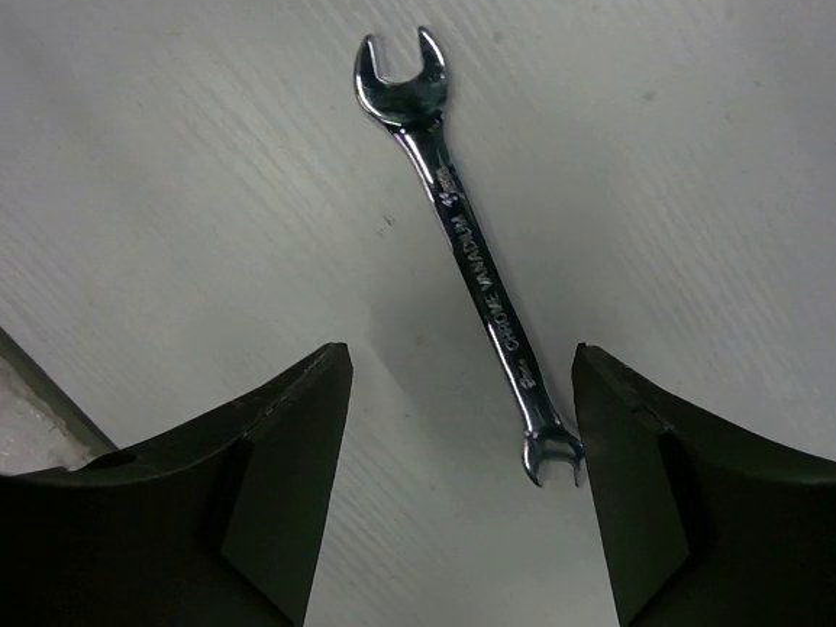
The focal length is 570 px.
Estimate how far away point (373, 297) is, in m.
0.162
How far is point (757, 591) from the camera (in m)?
0.059
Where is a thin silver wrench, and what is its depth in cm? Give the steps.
Position in the image: (464, 243)
Endpoints: (402, 81), (540, 467)
Apparent size = sqrt((540 - 402)^2 + (467 - 81)^2) = 410 px
Real size ≈ 11.4 cm
Depth = focal length * real size / apparent size = 570 * 11.4 / 410 = 15.8 cm
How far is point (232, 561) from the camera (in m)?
0.077
